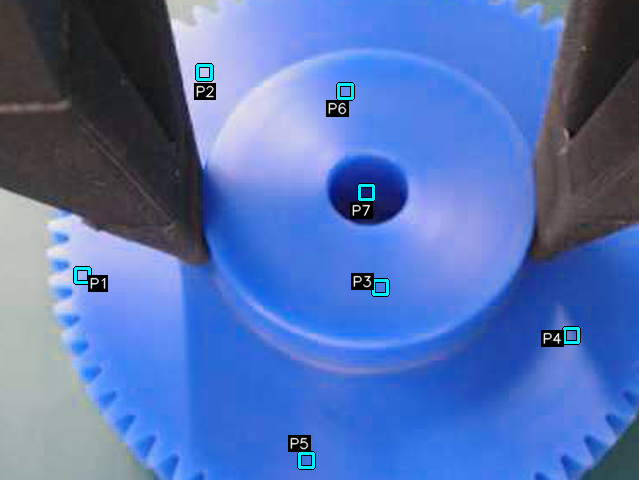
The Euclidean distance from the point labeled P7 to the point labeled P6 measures 0.6 inches.
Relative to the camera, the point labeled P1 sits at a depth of 6.6 inches.
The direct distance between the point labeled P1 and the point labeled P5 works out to 1.7 inches.
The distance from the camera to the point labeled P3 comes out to 6.0 inches.
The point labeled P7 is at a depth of 6.4 inches.
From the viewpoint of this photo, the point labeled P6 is 6.4 inches away.
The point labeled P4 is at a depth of 6.4 inches.
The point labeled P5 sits 6.2 inches from the camera.
